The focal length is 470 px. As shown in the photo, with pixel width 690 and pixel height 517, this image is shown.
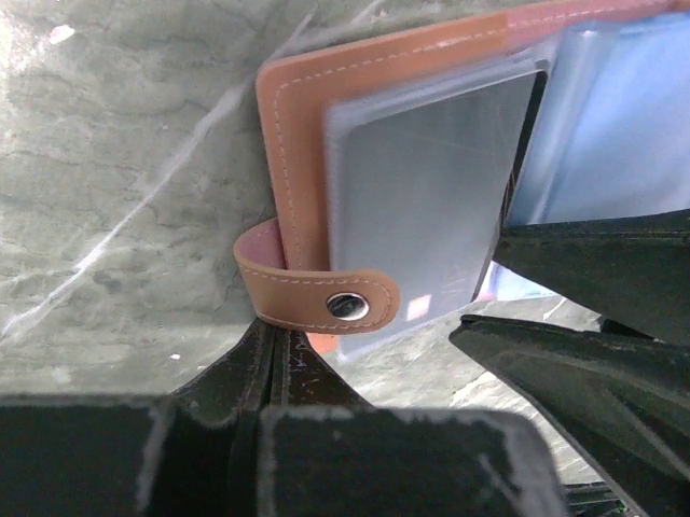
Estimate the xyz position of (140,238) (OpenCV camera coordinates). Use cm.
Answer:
(-5.2, -0.5, 11.4)

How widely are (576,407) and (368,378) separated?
0.281ft

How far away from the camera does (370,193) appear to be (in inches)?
4.65

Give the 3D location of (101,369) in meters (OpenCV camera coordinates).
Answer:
(-0.076, 0.035, 0.138)

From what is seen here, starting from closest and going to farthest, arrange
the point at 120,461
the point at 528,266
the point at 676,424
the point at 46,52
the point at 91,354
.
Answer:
the point at 120,461 < the point at 46,52 < the point at 676,424 < the point at 91,354 < the point at 528,266

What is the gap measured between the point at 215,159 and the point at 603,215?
126mm

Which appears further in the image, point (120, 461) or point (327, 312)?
point (327, 312)

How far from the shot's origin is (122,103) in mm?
92

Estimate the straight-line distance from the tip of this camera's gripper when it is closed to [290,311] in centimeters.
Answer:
3.6

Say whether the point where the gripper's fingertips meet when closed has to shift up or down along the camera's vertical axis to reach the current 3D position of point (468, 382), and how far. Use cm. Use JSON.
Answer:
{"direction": "down", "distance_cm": 4.2}

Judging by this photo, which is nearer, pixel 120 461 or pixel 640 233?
pixel 120 461

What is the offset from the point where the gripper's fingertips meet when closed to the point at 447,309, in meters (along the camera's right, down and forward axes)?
(0.056, -0.001, 0.018)

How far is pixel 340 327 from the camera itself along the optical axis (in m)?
0.115

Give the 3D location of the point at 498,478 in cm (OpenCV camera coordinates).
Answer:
(1.0, 1.5, 3.2)

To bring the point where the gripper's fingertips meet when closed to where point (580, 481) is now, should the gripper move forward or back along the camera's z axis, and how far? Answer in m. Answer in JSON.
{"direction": "forward", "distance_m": 0.307}

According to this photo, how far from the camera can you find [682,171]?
158mm

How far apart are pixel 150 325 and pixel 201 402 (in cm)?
7.1

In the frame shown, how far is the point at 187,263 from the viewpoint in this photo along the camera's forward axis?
124mm

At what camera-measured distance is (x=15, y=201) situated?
0.314 ft

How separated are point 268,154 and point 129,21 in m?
0.038

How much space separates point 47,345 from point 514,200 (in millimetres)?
142

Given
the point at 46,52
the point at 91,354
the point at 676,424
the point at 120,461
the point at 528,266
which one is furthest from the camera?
the point at 528,266

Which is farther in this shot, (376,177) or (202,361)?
(202,361)

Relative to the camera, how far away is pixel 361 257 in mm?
132

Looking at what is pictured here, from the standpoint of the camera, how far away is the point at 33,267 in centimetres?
10.8

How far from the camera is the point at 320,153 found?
4.28 inches
